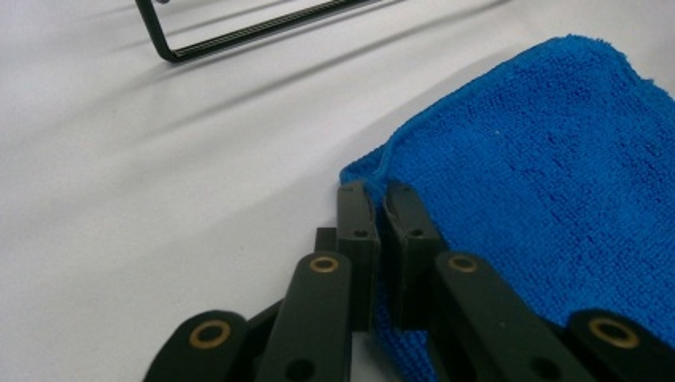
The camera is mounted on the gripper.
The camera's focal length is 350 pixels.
which nearer the desk located at x=159, y=198 vs the rack located at x=239, y=37: the desk
depth reading for the spot at pixel x=40, y=325: 0.089 m
range the rack located at x=239, y=37 to the spot at pixel x=236, y=218: 0.076 m
the spot at pixel x=104, y=182 z distance from camera: 0.107 m
the spot at pixel x=478, y=99 z-depth: 0.125 m
distance camera to the spot at pixel x=389, y=145: 0.106 m
lens-to-spot at pixel x=605, y=239 distance: 0.107 m
